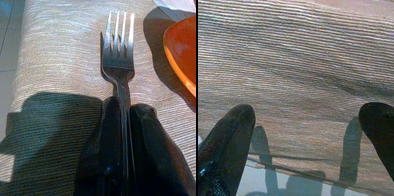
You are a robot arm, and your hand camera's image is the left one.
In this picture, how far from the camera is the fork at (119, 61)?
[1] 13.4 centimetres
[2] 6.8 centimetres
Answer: 1
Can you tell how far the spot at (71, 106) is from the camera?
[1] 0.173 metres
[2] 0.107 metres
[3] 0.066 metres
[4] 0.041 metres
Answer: 2
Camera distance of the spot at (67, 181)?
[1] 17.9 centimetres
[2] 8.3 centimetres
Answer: 2
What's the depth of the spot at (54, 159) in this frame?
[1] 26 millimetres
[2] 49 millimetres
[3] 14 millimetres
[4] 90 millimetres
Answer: 4
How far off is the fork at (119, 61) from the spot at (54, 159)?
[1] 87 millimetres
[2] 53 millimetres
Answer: 1
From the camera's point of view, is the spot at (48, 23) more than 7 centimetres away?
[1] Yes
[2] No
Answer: 1
